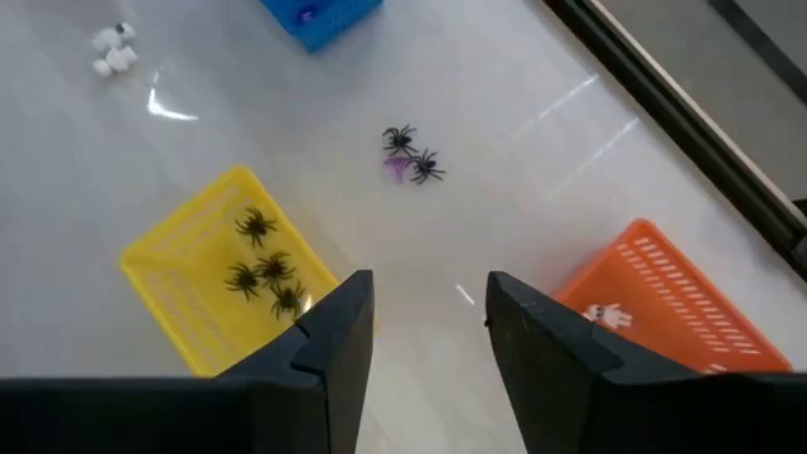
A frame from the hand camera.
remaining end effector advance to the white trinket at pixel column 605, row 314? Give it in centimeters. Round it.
19
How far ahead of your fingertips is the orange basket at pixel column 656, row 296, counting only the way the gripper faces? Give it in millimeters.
205
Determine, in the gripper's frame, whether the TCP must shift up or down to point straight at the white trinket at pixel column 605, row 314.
down
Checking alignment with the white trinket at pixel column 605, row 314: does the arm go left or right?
right
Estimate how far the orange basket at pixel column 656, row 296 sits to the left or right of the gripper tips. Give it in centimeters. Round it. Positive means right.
20
